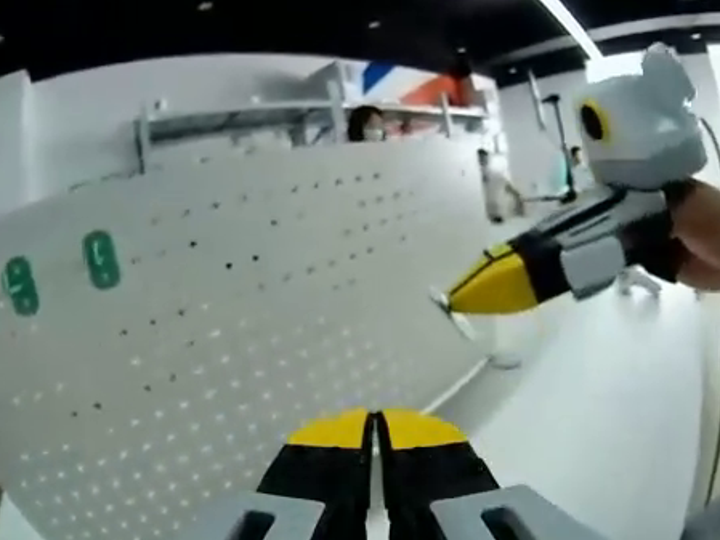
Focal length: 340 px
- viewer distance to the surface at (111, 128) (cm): 194.0
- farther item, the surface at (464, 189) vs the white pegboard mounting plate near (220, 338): surface at (464, 189)
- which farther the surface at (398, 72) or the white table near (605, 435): surface at (398, 72)
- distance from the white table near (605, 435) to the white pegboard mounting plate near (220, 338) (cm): 44.0
